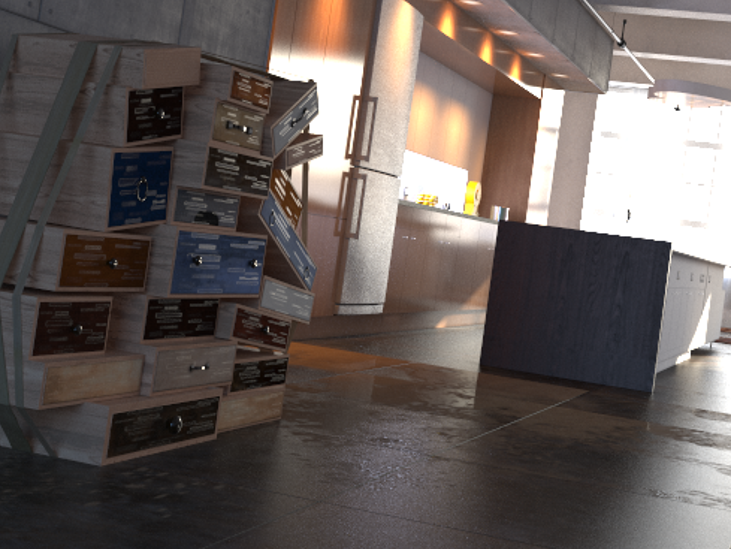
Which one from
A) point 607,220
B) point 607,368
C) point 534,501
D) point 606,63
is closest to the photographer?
point 534,501

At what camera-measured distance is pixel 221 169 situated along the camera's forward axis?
436 centimetres

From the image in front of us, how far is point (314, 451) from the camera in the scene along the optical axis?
4.56 m

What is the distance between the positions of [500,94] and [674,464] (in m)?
9.37

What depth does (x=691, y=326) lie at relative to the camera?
37.6 feet

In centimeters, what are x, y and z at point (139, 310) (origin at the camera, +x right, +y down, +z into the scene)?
(-71, 11, 421)

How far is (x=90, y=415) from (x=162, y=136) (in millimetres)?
896

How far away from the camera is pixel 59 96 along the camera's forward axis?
12.9 feet

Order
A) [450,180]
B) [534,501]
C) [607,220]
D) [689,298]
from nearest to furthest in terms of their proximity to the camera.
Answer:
[534,501]
[689,298]
[450,180]
[607,220]

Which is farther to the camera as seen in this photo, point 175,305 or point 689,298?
point 689,298

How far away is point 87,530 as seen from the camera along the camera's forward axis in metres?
3.11

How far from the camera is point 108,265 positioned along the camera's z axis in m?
3.98

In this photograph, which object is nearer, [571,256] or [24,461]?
[24,461]

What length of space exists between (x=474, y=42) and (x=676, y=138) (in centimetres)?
1113

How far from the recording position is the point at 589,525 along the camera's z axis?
3881mm

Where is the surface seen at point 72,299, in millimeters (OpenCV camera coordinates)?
(-832, 70, 3834)

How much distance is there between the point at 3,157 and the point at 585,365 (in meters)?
5.17

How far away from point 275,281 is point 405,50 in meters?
4.88

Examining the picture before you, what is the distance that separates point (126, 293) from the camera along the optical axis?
4.23 metres

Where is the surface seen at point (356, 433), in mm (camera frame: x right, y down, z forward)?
(-31, 600, 5082)

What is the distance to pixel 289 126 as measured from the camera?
4817 mm

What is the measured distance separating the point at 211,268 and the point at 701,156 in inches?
724

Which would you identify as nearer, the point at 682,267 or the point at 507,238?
the point at 507,238
